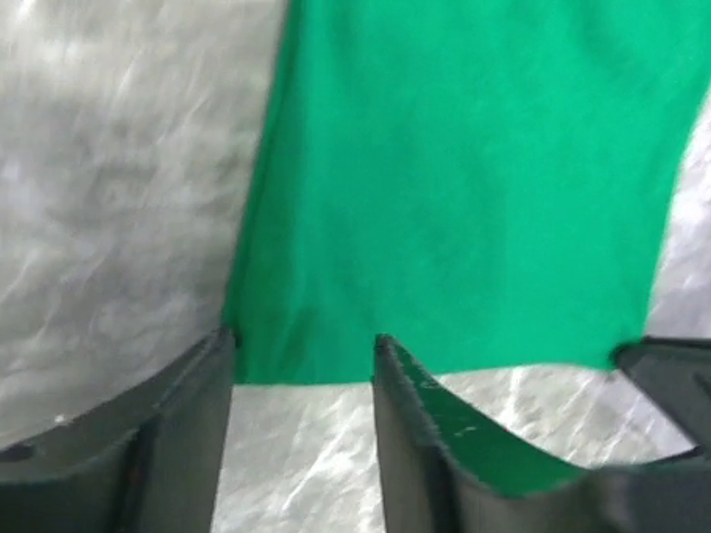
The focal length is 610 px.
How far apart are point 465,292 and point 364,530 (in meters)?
0.11

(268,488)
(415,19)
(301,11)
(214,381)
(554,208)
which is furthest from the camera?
(554,208)

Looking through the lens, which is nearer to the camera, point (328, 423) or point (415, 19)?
point (415, 19)

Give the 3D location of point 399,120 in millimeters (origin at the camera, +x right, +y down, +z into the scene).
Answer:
(15, -49, 209)

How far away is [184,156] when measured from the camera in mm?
169

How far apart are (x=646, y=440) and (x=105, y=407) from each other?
0.41 m

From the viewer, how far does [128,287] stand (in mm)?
170

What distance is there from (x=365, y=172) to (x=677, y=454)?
14.81 inches

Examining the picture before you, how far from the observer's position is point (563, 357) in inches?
12.27

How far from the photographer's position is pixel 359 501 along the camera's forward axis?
256mm

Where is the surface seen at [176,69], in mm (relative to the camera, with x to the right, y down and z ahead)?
(-48, -53, 161)

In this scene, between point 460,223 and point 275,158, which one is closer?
point 275,158

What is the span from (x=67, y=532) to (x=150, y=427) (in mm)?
28

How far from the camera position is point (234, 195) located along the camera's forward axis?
18.1 cm

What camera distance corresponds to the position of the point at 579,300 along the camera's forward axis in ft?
0.97

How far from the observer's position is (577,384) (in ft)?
1.10

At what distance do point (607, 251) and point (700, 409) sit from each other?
0.09m

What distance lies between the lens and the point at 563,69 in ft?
0.81

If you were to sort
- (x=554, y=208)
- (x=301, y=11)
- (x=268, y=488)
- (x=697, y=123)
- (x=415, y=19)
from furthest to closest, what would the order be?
(x=697, y=123), (x=554, y=208), (x=268, y=488), (x=415, y=19), (x=301, y=11)

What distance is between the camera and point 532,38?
0.23 meters

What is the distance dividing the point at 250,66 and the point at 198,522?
121mm

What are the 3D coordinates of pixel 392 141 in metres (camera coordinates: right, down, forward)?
(0.012, -0.043, 0.209)

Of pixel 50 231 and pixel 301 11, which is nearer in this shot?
pixel 50 231
